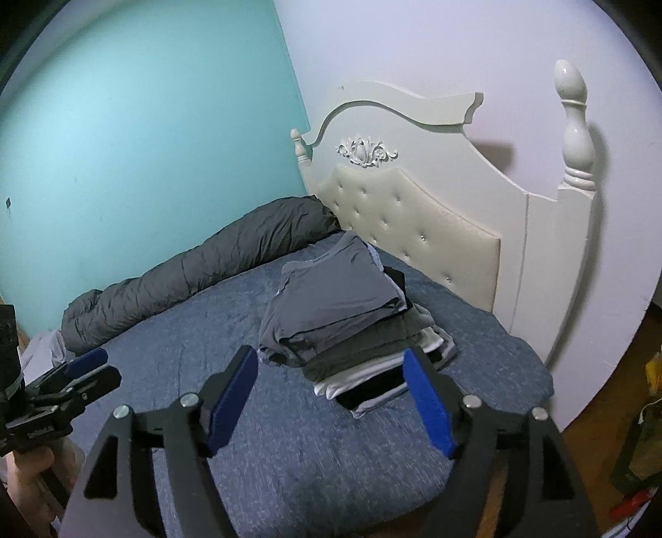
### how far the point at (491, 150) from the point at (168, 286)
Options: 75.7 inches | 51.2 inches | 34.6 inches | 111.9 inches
51.2 inches

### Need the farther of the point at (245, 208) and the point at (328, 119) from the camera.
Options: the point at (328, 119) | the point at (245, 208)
the point at (245, 208)

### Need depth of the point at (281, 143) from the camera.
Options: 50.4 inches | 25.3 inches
50.4 inches

